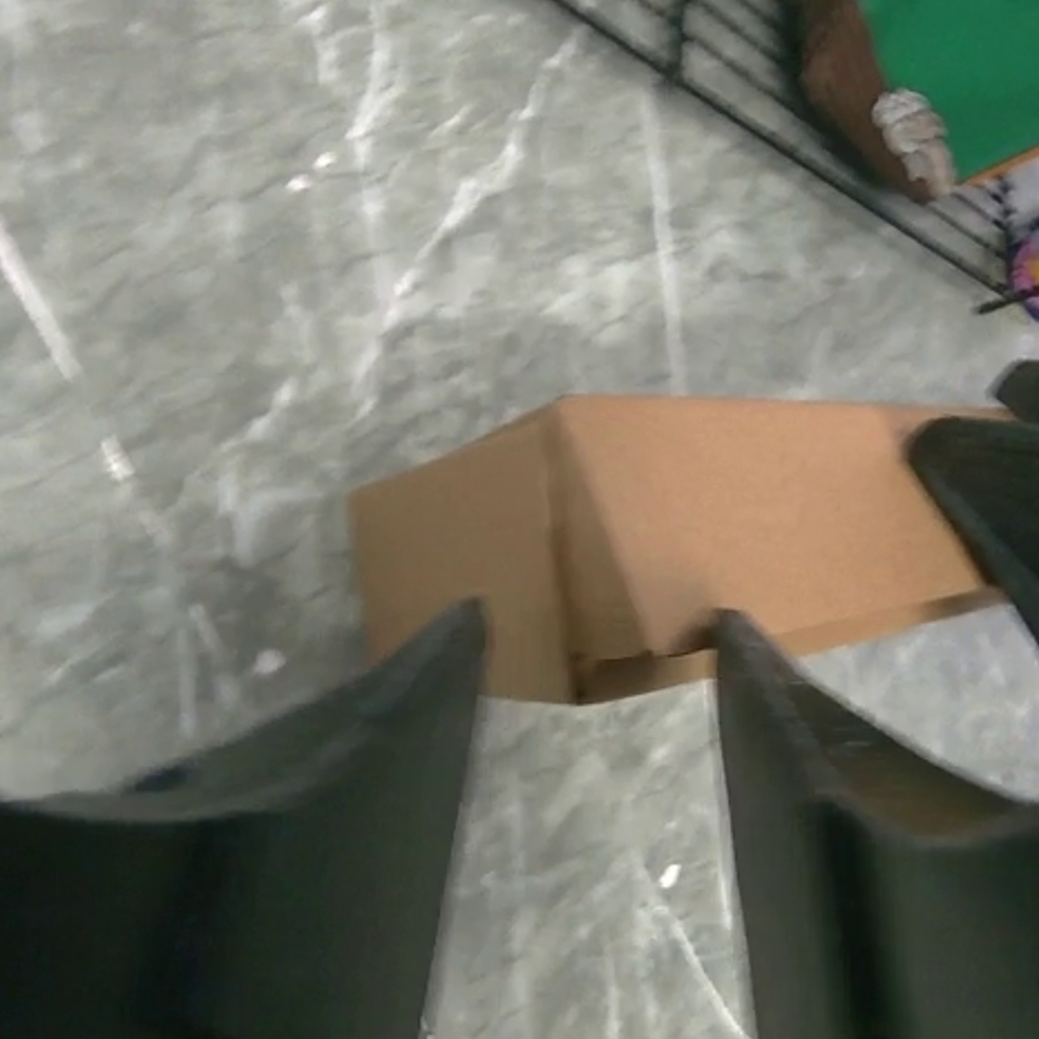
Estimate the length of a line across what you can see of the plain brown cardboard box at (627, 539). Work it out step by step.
Actual size: about 13.5 cm
Opposite edges: (363, 600), (912, 474)
Apparent size = sqrt((912 - 363)^2 + (600 - 474)^2) = 563 px
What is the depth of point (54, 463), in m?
0.184
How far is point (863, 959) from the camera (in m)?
0.058
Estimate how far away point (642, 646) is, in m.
0.141
